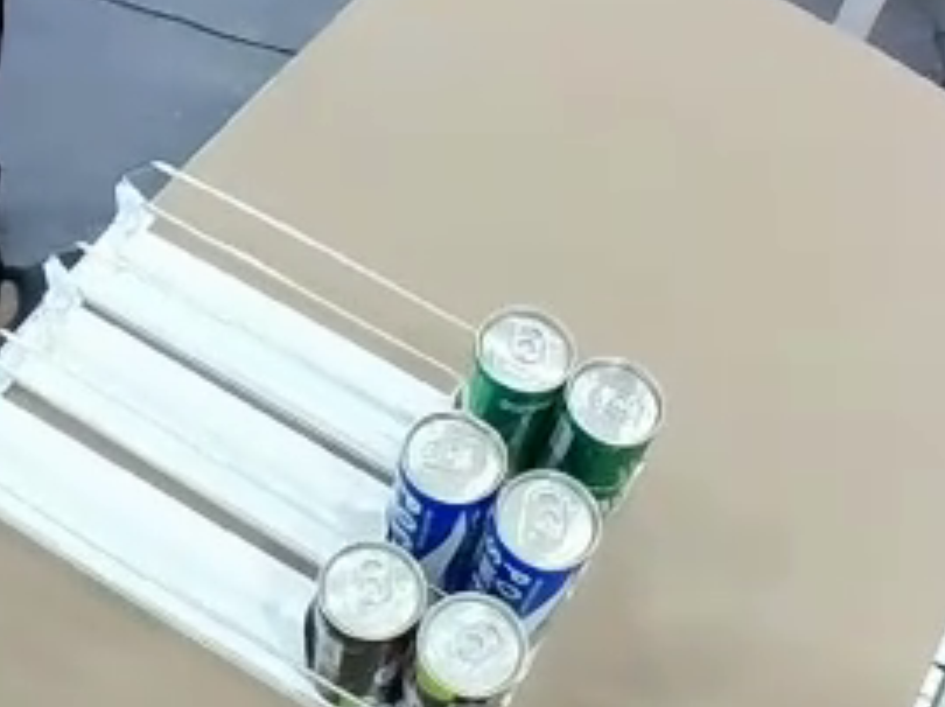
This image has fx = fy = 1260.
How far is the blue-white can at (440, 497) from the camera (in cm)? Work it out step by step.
Real span ≈ 4.5 cm
Endpoints: (397, 481), (485, 514)
Apparent span = √((485 − 397)² + (514 − 481)²) = 94 px
Depth = focal length × real span / apparent span = 1260 × 4.5 / 94 = 60.3 cm
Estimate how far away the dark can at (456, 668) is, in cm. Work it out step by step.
Real span ≈ 4.9 cm
Endpoints: (417, 639), (502, 701)
Apparent span = √((502 − 417)² + (701 − 639)²) = 105 px
Depth = focal length × real span / apparent span = 1260 × 4.9 / 105 = 58.8 cm
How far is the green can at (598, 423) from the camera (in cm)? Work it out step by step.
Real span ≈ 4.5 cm
Endpoints: (564, 405), (644, 448)
Apparent span = √((644 − 564)² + (448 − 405)²) = 91 px
Depth = focal length × real span / apparent span = 1260 × 4.5 / 91 = 62.3 cm
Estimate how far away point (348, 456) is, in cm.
76.0
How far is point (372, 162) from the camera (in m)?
0.858
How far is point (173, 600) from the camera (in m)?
0.710
